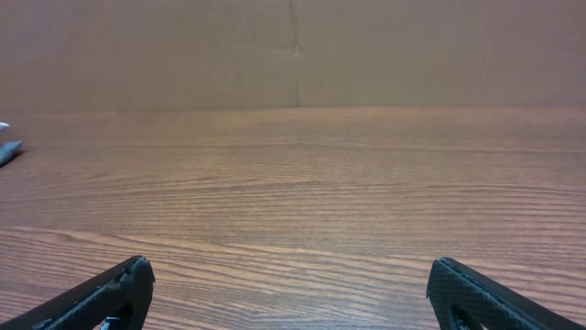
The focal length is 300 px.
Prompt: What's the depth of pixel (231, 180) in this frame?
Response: approx. 431 millimeters

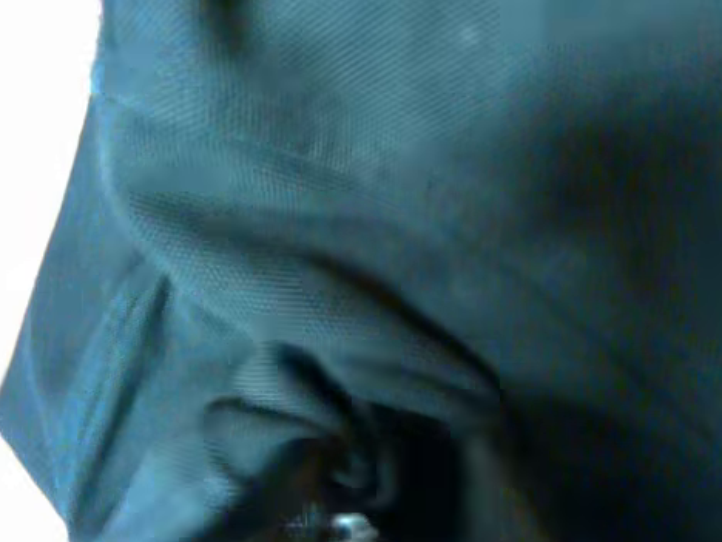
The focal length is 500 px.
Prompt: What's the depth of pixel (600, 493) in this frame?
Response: approx. 81 millimeters

